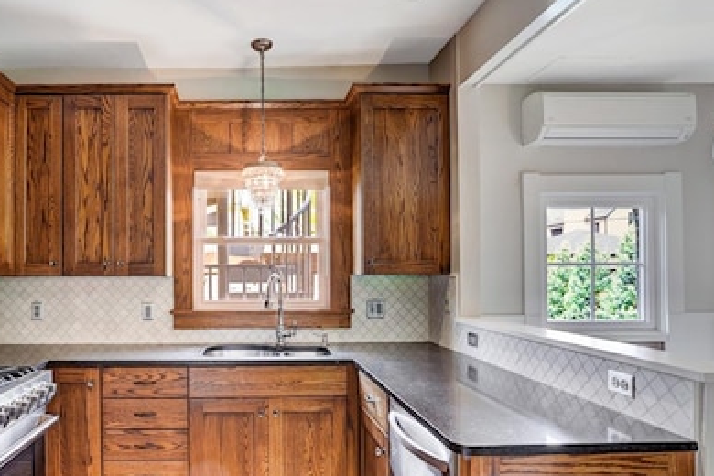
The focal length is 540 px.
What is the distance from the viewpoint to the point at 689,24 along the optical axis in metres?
2.95

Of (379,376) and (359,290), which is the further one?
(359,290)

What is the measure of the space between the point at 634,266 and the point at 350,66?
2.20m

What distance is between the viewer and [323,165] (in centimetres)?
352

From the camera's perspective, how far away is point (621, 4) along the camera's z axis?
103 inches

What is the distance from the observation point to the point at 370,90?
3283 mm

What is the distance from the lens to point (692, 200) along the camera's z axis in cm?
381

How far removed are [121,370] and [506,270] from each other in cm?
232

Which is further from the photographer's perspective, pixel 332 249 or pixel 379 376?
pixel 332 249

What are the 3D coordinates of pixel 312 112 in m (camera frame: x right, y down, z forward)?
(-0.31, -0.80, 3.51)

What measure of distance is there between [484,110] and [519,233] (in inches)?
30.2

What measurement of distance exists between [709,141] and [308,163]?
2511mm

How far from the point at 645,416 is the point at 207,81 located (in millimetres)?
2980

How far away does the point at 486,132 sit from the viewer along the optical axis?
349cm

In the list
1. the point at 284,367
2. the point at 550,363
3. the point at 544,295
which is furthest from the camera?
the point at 544,295

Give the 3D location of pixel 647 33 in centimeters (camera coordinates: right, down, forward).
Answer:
(138, -98, 300)

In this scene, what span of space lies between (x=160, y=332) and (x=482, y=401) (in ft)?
7.10

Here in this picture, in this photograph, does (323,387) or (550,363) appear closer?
(550,363)

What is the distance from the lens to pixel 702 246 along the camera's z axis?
380 cm

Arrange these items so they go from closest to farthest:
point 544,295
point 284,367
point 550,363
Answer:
point 550,363 < point 284,367 < point 544,295

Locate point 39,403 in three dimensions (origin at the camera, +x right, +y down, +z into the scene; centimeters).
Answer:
(-144, 75, 219)

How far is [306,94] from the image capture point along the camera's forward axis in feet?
11.8

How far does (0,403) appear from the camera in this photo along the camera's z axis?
6.13 ft
